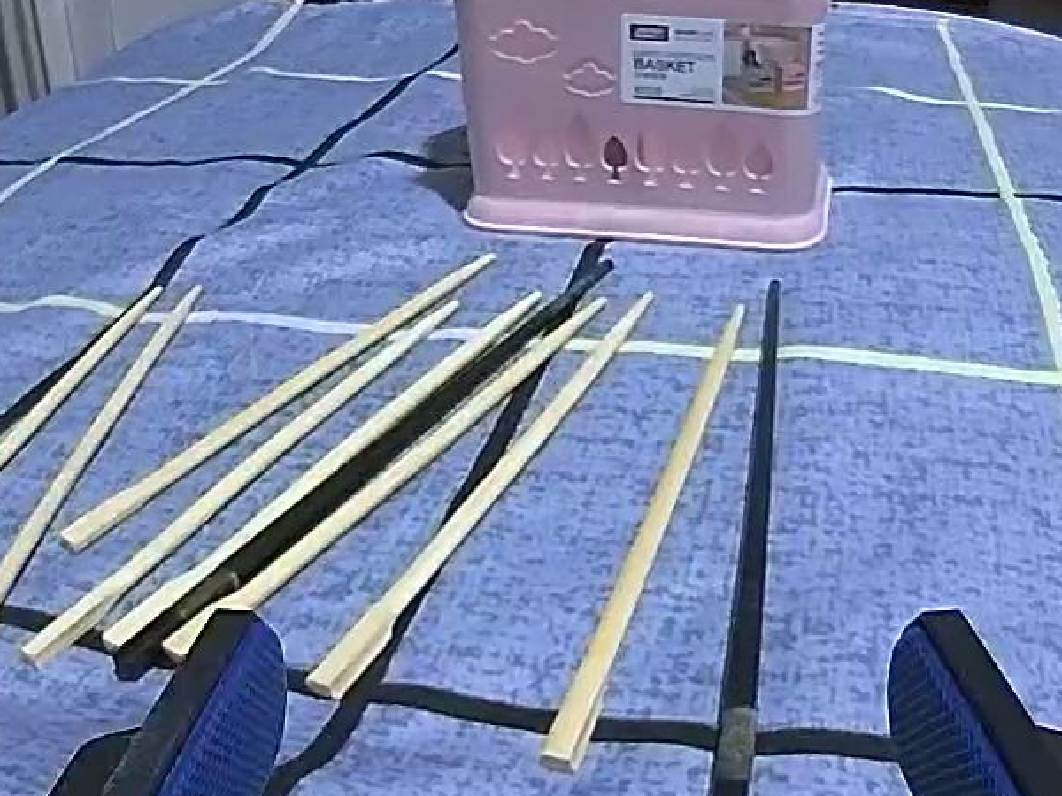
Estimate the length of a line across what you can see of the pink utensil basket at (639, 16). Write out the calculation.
Real size ≈ 13.8 cm
Edges: (460, 50), (819, 60)
Apparent size = √((819 - 460)² + (60 - 50)²) = 359 px
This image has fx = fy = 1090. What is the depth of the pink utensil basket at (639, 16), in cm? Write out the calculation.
Depth = focal length · real size / apparent size = 1090 · 13.8 / 359 = 41.9 cm
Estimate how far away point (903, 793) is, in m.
0.195
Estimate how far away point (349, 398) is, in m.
0.330
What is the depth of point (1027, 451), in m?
0.292
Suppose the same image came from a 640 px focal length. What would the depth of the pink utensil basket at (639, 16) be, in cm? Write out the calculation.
Depth = focal length · real size / apparent size = 640 · 13.8 / 359 = 24.6 cm
